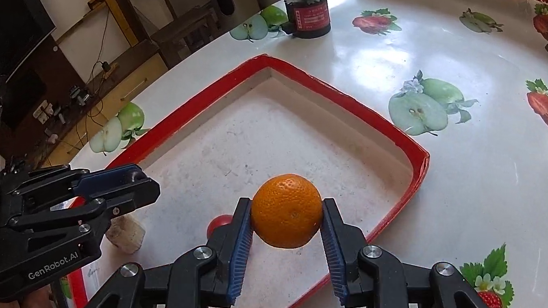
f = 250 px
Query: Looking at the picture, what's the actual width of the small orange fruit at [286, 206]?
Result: about 3.2 centimetres
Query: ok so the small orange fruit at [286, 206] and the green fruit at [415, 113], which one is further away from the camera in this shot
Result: the green fruit
